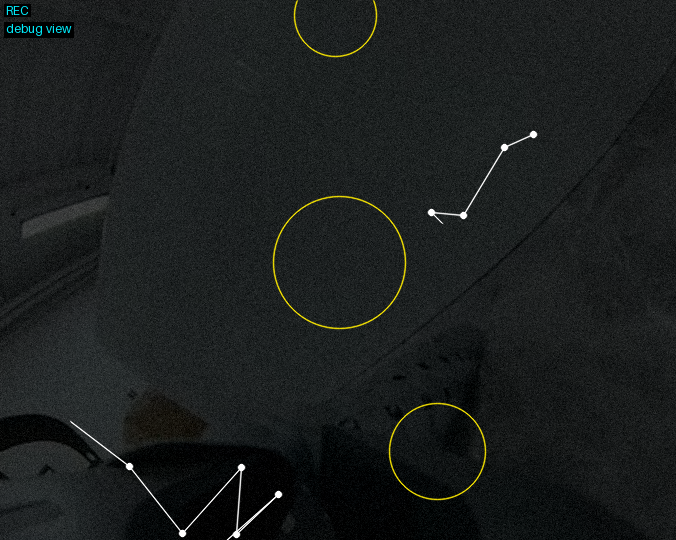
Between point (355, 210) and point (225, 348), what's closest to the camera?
point (355, 210)
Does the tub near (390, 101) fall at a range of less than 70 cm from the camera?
Yes.
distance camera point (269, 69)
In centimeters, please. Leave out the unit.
29.3
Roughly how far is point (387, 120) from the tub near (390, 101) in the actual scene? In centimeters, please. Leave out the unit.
2.3
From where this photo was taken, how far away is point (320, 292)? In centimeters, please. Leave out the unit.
41.0
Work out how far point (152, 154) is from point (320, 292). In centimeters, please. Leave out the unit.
33.8
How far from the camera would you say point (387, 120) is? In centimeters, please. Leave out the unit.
30.8
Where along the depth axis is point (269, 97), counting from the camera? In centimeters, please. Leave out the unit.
30.8
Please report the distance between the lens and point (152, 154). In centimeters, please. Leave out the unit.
34.2
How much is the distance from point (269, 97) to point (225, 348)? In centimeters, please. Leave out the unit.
44.0
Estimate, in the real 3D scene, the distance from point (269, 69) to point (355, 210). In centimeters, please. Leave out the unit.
21.1
